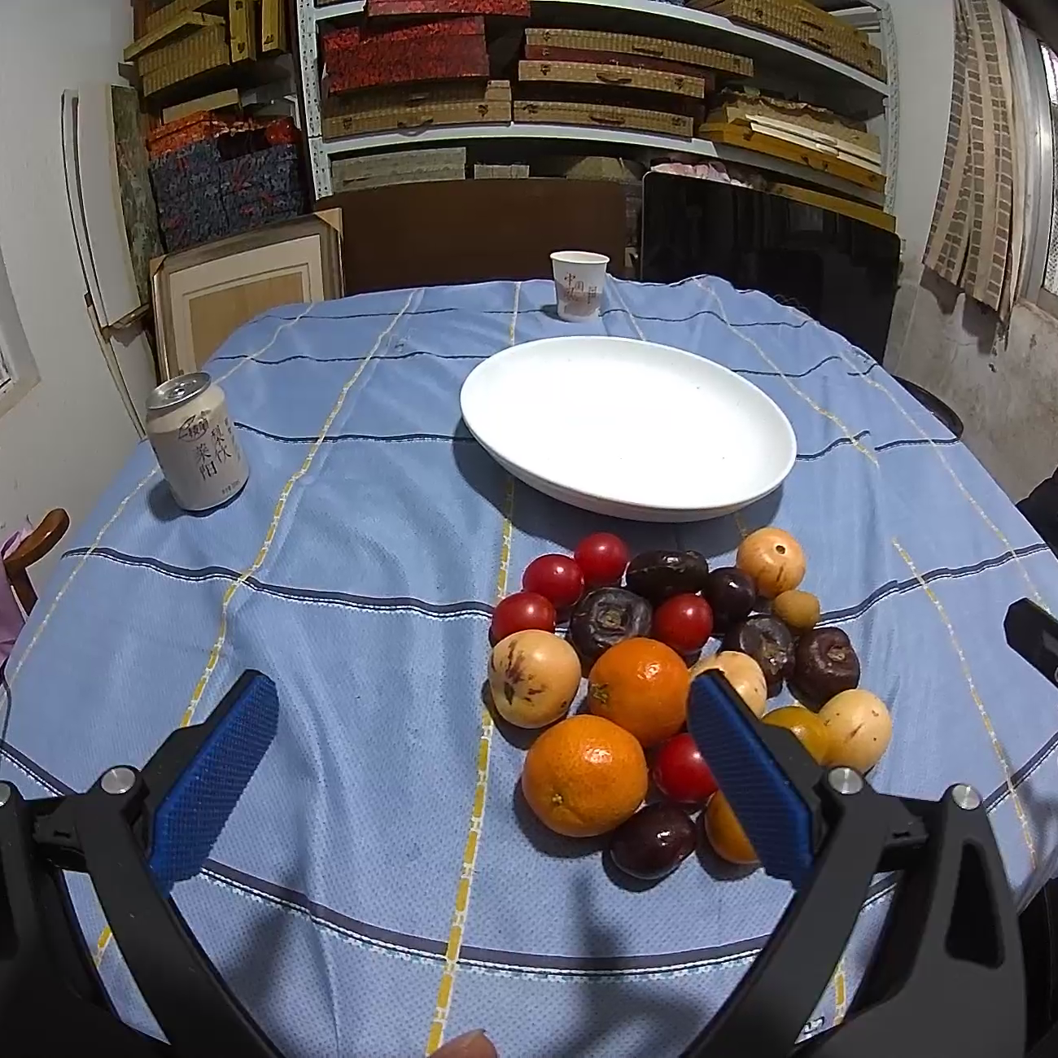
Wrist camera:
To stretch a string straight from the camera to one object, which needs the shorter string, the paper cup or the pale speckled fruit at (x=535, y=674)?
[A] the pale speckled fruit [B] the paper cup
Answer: A
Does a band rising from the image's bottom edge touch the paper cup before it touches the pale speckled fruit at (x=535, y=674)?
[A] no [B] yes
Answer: A
